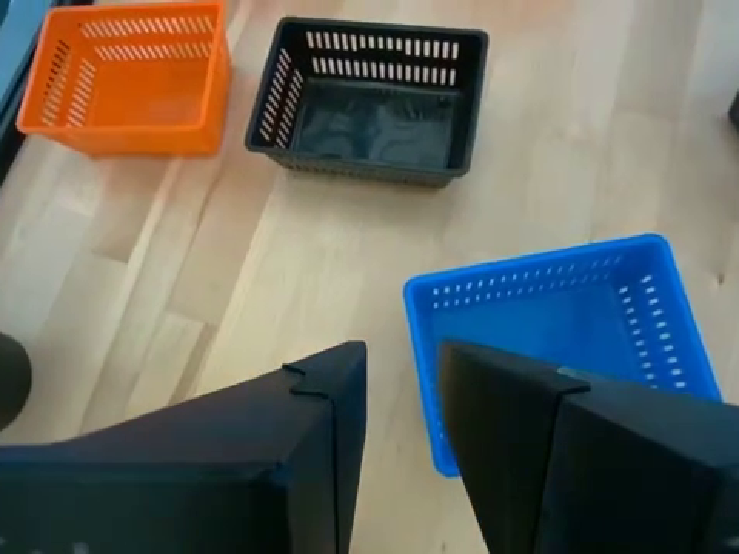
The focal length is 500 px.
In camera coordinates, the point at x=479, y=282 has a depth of 325mm.
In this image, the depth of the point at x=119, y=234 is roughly 401mm.
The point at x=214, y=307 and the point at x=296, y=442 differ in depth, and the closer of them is the point at x=296, y=442.
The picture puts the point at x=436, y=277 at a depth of 313mm.
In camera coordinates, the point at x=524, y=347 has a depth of 351mm.
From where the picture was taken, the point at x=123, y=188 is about 413mm away.
